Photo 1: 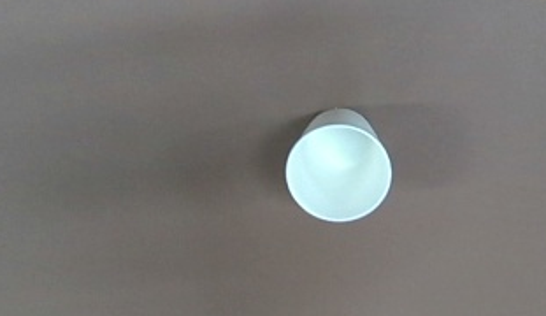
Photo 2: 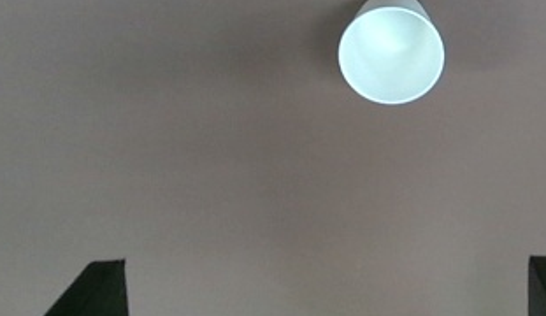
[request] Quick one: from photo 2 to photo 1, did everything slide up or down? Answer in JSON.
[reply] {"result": "down"}
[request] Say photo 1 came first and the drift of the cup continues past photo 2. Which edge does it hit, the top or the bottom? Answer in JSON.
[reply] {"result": "the top"}
